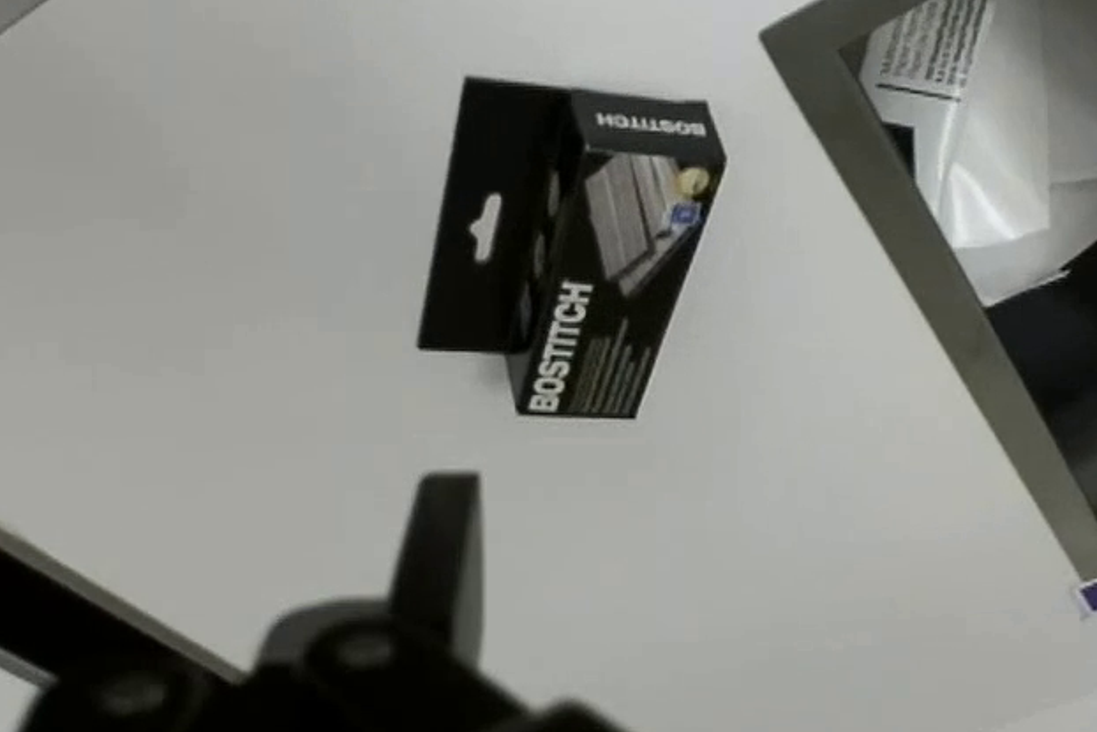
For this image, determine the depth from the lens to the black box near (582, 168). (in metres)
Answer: 0.353 m
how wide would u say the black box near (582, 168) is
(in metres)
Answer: 0.079 m
